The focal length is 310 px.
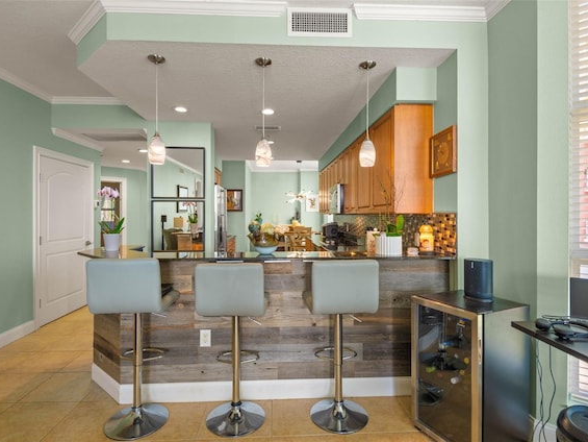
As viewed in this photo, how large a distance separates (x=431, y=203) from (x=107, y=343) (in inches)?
113

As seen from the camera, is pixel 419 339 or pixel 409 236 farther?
pixel 409 236

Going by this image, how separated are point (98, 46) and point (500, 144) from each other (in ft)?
9.59

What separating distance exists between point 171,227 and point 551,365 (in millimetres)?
3996

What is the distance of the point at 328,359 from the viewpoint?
237cm

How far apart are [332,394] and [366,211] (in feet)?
6.21

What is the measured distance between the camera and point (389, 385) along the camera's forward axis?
243cm

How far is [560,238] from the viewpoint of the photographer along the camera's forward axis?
1.83 metres

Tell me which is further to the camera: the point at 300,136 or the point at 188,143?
the point at 300,136

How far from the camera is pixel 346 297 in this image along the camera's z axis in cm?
195

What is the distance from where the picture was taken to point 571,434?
3.98 ft

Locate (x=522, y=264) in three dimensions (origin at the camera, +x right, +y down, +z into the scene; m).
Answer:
(1.44, 0.27, 1.96)

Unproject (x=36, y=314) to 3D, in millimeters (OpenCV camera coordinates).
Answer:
(-3105, 1124, 3689)

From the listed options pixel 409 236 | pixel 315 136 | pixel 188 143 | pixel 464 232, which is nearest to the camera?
pixel 464 232

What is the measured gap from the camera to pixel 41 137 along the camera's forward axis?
3732mm

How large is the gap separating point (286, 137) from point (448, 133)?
9.16ft

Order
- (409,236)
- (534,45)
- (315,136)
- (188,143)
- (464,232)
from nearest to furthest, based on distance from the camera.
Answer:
1. (534,45)
2. (464,232)
3. (409,236)
4. (188,143)
5. (315,136)

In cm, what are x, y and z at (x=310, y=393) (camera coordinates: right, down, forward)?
(13, 133, 239)

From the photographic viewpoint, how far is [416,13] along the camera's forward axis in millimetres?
2248

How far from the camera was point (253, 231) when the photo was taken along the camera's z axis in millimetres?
2519

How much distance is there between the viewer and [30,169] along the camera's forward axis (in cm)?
361

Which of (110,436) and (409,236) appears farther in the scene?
(409,236)

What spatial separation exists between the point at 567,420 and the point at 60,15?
12.2ft
